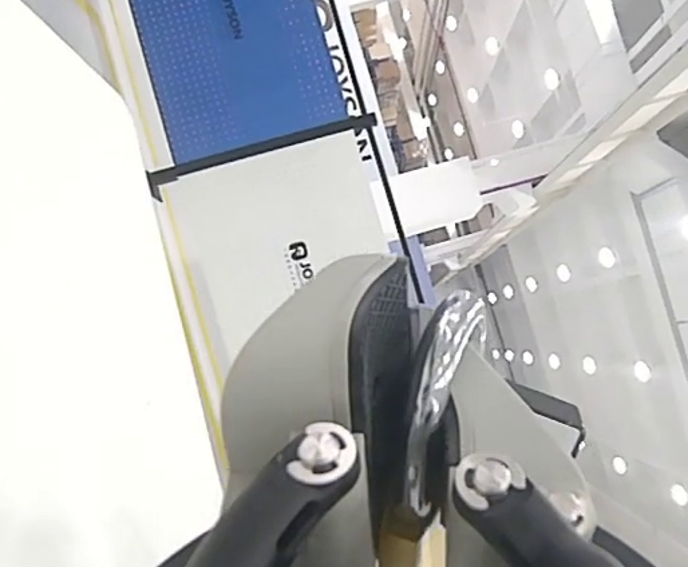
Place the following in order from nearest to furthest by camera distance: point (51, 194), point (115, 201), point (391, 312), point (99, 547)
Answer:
point (391, 312) → point (99, 547) → point (51, 194) → point (115, 201)

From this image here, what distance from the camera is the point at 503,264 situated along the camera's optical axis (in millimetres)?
7098

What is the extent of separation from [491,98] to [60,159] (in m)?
6.531

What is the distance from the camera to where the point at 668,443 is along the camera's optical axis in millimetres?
5567

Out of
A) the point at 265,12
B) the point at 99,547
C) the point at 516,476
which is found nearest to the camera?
the point at 516,476

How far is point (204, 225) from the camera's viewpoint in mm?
3327

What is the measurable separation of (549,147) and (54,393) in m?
6.014

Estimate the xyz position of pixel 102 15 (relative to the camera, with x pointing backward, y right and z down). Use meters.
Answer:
(-3.339, -1.189, -1.324)

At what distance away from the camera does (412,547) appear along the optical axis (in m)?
0.115

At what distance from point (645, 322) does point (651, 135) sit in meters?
1.663

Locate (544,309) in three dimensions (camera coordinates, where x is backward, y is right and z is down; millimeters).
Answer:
(-6776, 2173, 279)

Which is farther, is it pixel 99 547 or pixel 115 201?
pixel 115 201

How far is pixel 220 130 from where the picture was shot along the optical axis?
3.382 m

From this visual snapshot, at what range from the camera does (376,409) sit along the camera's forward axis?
0.111 m

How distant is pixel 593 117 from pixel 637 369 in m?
2.383

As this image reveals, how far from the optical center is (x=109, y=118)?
644 mm

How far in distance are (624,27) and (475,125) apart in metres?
1.947

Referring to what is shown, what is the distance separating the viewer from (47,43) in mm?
536

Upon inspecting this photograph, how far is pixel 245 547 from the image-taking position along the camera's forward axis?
0.081 meters

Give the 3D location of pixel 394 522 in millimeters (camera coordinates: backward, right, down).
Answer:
(-115, 9, 44)

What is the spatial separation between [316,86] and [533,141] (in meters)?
3.521

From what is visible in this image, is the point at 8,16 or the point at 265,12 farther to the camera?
the point at 265,12

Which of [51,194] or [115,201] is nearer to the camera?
[51,194]
